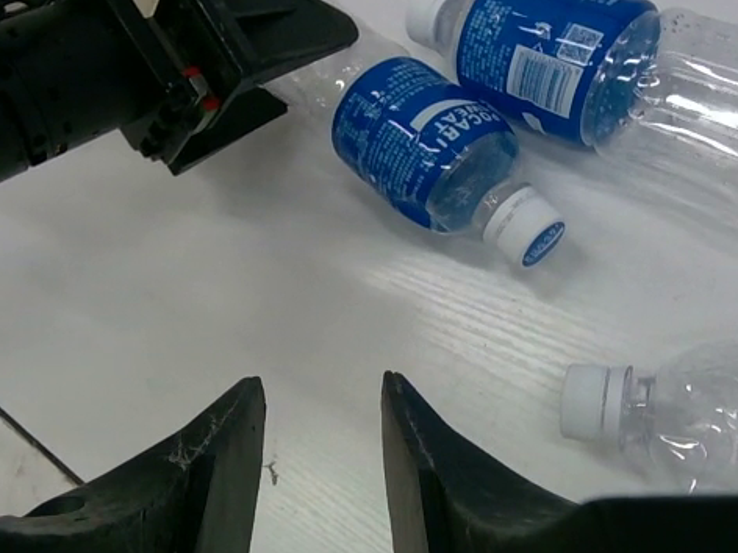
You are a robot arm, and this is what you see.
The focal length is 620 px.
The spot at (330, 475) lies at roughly 30.1 cm from the camera.
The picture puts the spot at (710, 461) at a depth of 22.7 cm.
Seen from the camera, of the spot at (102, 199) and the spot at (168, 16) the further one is the spot at (102, 199).
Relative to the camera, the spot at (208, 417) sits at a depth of 11.1 cm.
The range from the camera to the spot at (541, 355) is 27.9 cm.
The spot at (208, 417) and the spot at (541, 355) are 19.9 cm apart.
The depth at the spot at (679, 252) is 27.0 cm.
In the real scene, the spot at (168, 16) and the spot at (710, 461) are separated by 27.3 cm, point to point.
